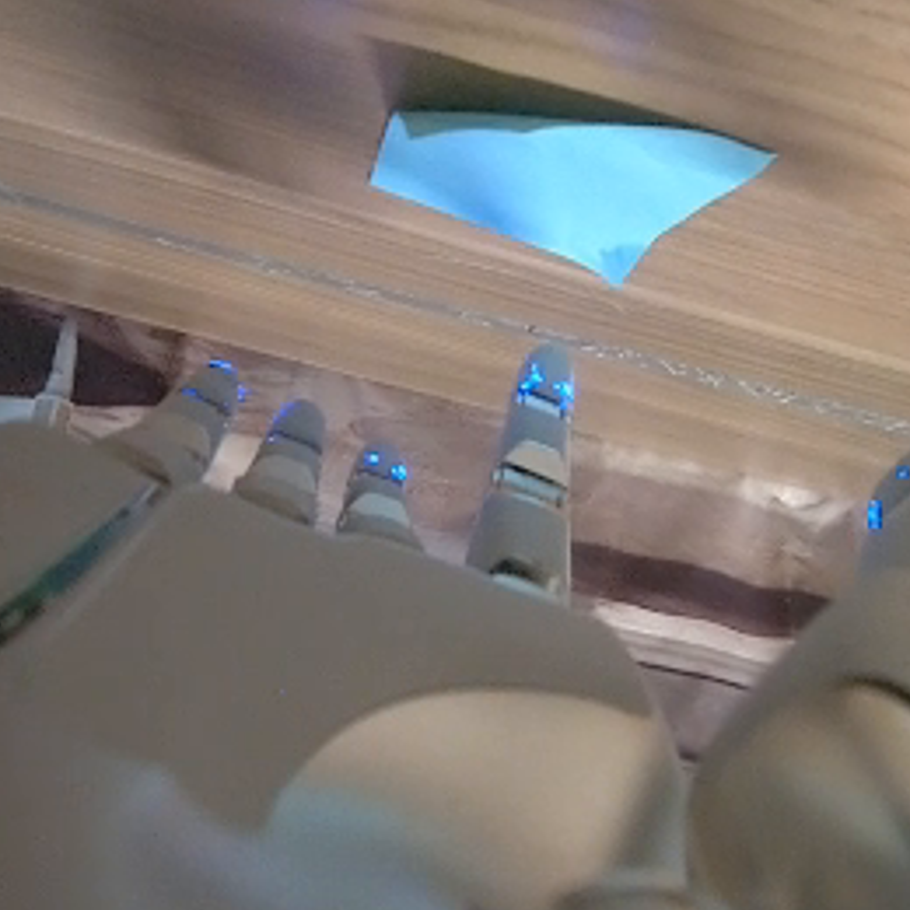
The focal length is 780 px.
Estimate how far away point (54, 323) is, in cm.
56.8
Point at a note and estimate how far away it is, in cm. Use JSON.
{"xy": [568, 180], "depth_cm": 18.0}
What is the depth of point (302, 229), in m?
0.270
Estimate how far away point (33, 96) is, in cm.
21.2
